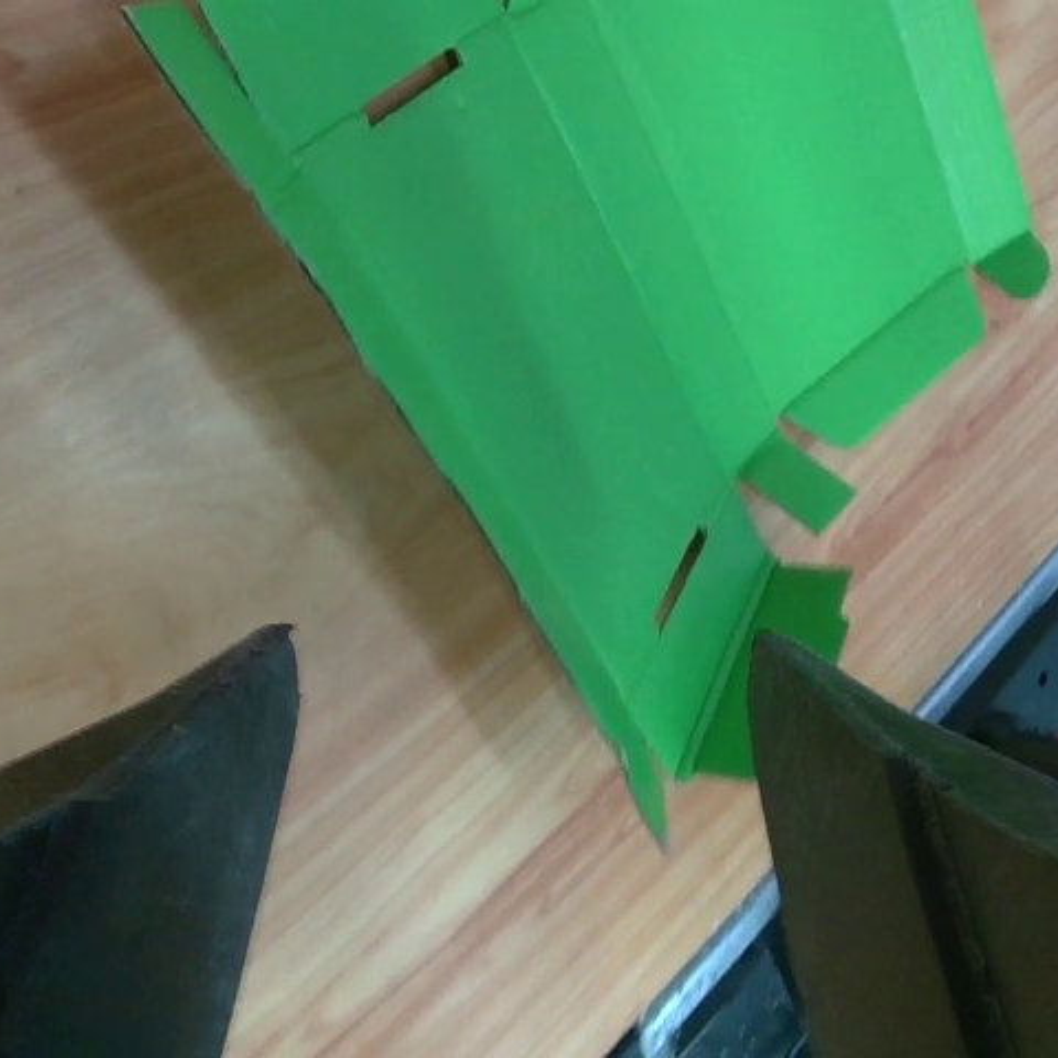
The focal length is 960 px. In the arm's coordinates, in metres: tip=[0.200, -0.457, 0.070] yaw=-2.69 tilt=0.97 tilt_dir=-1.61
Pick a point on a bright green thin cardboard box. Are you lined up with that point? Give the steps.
Bright green thin cardboard box: at (638, 210)
Going straight down, the gripper lands at: (359, 604)
Gap right in the image ≈ 0.069 m
Gap up in the image ≈ 0.090 m
Image right, in the arm's axes = (cos(yaw), sin(yaw)) = (cos(-2.69), sin(-2.69)) = (-0.900, -0.436)
Image up, in the arm's axes = (-sin(yaw), cos(yaw)) = (0.436, -0.900)
Move = gap right · image right + gap up · image up = 0.069 · (-0.900, -0.436) + 0.090 · (0.436, -0.900) = (-0.023, -0.111) m
New position = tip + move = (0.200, -0.457) + (-0.023, -0.111) = (0.177, -0.568) m
Length of the move = √((-0.023)² + (-0.111)²) = 0.113 m
Lined up (within 0.02 m)? 0.113 ≥ 0.02, so no
